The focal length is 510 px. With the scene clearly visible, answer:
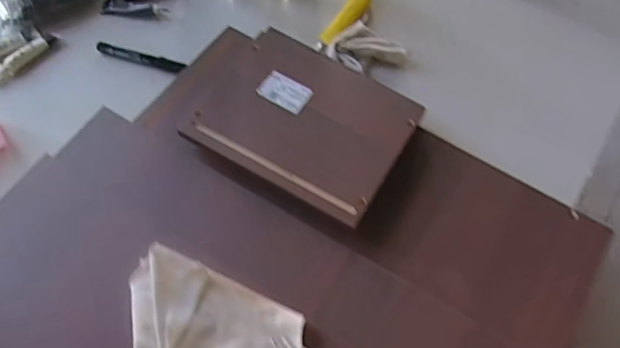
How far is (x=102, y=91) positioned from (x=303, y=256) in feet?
1.21

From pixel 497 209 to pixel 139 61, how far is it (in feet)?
1.73

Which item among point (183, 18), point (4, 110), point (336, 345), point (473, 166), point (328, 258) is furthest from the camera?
point (183, 18)

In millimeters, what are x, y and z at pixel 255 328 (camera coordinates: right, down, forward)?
(-54, 154, 508)

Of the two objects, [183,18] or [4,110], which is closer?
[4,110]

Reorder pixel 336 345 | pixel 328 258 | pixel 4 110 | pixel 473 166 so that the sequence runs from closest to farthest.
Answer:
pixel 336 345, pixel 328 258, pixel 473 166, pixel 4 110

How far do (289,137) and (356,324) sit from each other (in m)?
0.24

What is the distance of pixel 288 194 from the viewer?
59.3cm

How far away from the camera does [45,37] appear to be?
76.9 cm

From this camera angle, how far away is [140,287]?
0.52m

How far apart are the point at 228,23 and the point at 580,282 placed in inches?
23.45

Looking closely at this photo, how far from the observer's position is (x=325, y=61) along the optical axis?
686mm

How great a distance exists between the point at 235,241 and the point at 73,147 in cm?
24.0

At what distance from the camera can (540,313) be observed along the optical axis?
555mm

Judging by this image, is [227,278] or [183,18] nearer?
[227,278]

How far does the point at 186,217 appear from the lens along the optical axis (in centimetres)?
57.6

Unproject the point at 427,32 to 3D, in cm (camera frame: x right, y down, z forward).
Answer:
(18.8, -22.7, 82.2)

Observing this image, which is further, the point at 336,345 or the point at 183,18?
the point at 183,18

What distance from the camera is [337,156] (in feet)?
2.02

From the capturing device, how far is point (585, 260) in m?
0.59

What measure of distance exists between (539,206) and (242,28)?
1.610ft

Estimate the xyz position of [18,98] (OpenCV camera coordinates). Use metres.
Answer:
(-0.408, -0.106, 0.717)

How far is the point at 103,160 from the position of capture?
0.60 meters
